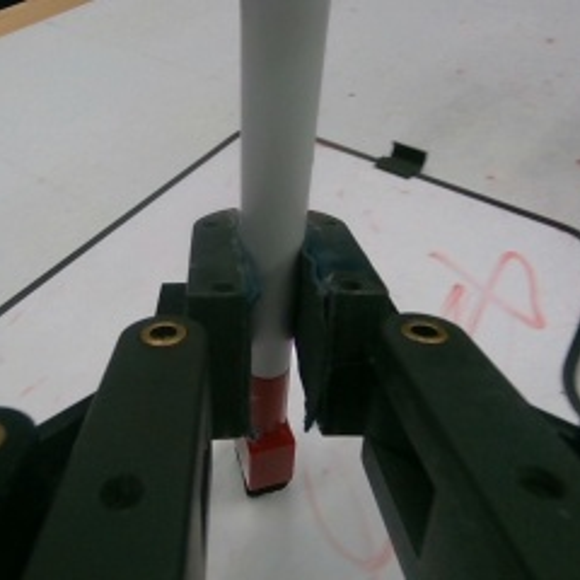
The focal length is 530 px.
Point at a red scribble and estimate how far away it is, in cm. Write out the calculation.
Pixel: (520, 315)
Endpoints: (447, 292), (536, 289)
Size in the image = √((536 − 447)² + (292 − 289)²) = 89 px
True size ≈ 3.1 cm
Distance = focal length × true size / size in the image = 530 × 3.1 / 89 = 18.5 cm
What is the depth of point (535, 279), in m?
0.180
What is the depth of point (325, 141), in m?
0.241
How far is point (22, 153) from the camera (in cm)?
24.7
